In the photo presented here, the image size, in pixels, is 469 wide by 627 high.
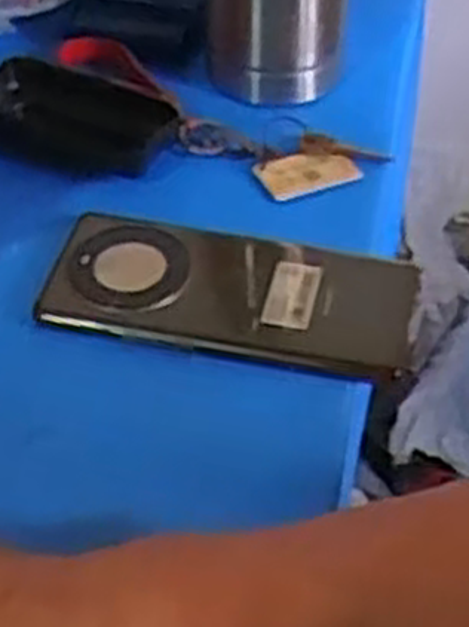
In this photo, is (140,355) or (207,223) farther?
(207,223)

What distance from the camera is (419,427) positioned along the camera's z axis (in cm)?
104.1

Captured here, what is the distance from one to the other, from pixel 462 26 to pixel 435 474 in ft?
1.301

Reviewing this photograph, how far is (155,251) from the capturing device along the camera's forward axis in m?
0.544

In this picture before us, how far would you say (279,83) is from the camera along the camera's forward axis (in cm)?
62.7

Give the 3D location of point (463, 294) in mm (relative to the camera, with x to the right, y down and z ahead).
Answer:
(205, -17, 1053)

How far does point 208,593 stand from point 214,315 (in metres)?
0.220

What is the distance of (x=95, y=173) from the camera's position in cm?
58.4

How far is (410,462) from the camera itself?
1053 millimetres

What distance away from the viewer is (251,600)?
30.8 cm

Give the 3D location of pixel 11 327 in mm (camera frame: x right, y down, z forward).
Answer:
(-98, 6, 520)

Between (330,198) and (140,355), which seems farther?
(330,198)

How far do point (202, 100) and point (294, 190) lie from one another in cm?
9.2

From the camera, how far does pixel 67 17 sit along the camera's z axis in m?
0.660

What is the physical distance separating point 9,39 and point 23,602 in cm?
42.2

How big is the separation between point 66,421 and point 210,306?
0.263 feet

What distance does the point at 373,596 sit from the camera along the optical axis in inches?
12.27

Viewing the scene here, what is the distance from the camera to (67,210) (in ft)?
1.862

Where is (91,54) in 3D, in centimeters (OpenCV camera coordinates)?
(-8.1, -14.6, 65.7)

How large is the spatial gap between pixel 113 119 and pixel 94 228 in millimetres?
81
